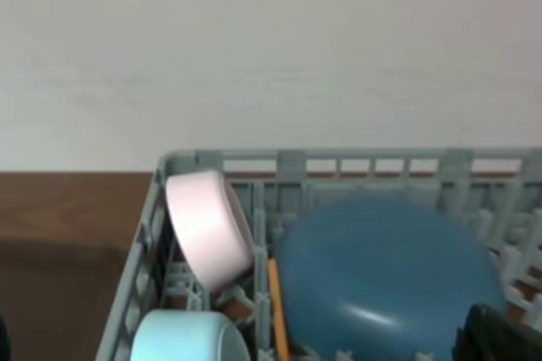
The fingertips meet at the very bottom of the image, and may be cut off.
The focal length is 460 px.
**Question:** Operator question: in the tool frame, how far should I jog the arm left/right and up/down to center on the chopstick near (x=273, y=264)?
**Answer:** It's 3.9 cm to the right and 15.8 cm down.

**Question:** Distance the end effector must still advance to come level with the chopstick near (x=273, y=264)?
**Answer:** I'd say 25.6 cm.

